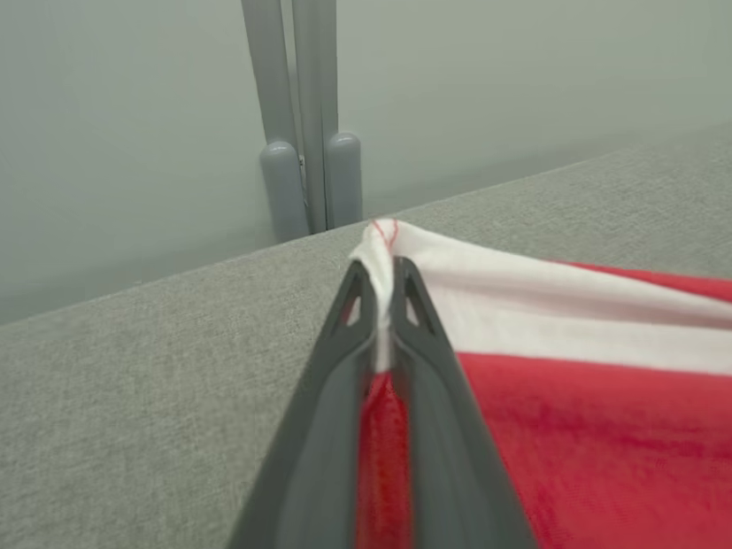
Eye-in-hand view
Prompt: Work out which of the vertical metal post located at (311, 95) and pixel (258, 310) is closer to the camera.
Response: pixel (258, 310)

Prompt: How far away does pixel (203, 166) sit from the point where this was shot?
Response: 0.425 metres

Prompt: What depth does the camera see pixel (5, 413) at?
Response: 0.139 metres

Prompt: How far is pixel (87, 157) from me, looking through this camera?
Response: 0.377 metres

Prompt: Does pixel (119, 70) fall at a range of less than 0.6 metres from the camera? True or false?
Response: true

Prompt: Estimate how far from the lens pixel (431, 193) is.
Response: 0.562 metres

